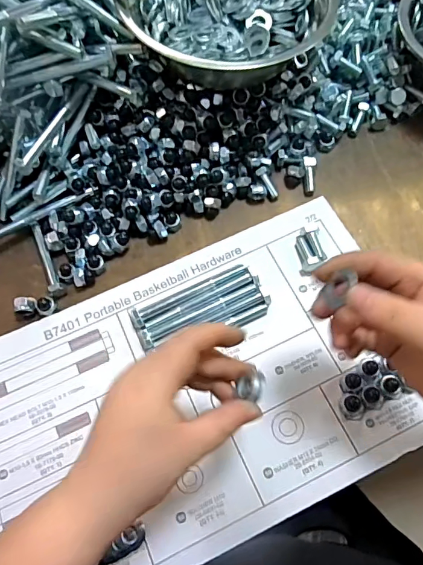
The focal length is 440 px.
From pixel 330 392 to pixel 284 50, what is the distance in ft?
0.969

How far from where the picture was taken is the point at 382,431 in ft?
1.094

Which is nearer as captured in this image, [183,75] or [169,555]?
[169,555]

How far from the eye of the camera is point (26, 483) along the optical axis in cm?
33.1

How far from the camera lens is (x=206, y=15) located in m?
0.396

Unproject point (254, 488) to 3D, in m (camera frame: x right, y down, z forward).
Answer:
(0.032, 0.152, 0.323)

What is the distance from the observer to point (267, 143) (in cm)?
41.6

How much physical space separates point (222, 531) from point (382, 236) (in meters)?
0.279

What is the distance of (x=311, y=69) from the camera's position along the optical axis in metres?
0.424

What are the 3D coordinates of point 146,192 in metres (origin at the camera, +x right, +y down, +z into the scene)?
(-0.060, -0.083, 0.404)

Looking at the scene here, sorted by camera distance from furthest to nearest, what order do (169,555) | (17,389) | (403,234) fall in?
1. (403,234)
2. (17,389)
3. (169,555)

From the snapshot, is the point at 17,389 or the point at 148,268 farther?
the point at 148,268

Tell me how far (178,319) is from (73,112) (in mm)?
220

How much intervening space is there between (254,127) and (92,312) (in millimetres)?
228

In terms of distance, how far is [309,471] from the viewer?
325 millimetres

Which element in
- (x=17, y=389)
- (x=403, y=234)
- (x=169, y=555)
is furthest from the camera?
(x=403, y=234)

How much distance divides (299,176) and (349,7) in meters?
0.214

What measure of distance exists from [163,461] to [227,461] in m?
0.122

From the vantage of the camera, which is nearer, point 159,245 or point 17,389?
point 17,389

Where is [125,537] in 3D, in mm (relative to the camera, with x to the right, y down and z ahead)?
(-60, 179, 309)

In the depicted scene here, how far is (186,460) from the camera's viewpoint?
0.753 ft

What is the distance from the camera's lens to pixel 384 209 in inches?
16.22

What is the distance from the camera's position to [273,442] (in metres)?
0.335
